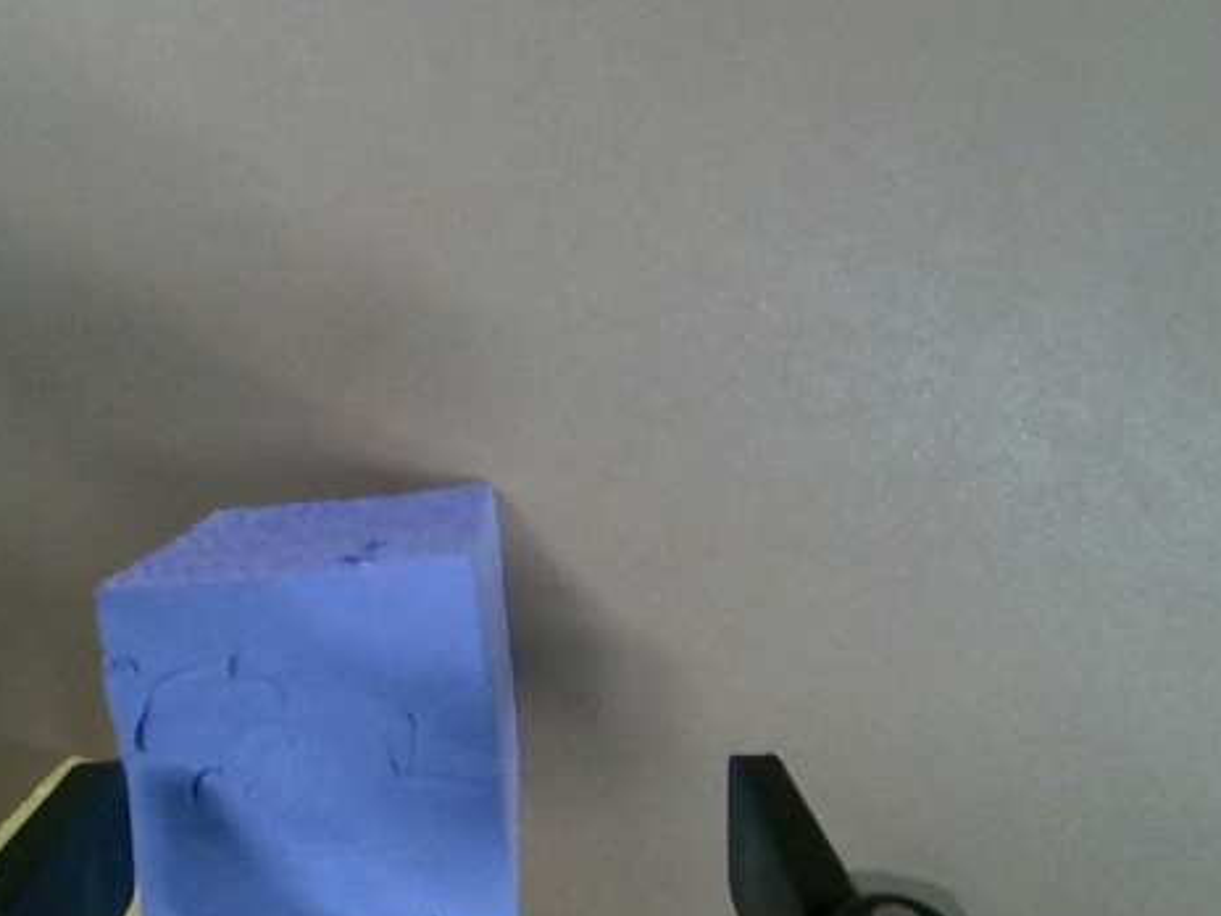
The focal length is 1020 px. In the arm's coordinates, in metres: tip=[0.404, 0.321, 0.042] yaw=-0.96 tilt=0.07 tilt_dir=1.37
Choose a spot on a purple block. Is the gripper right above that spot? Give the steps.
Purple block: at (319, 740)
Going straight down, the gripper lands at: (430, 772)
Error right in the image ≈ -0.015 m
Error up in the image ≈ 0.010 m
Image right, in the arm's axes = (cos(yaw), sin(yaw)) = (cos(-0.96), sin(-0.96)) = (0.574, -0.819)
Image up, in the arm's axes = (-sin(yaw), cos(yaw)) = (0.819, 0.574)
Move = error right × image right + error up × image up = -0.015 × (0.574, -0.819) + 0.010 × (0.819, 0.574) = (0.000, 0.018) m
New position = tip + move = (0.404, 0.321) + (0.000, 0.018) = (0.404, 0.339) m
Distance to move = √(0.000² + 0.018²) = 0.018 m
Lined up (within 0.02 m)? 0.018 < 0.02, so yes
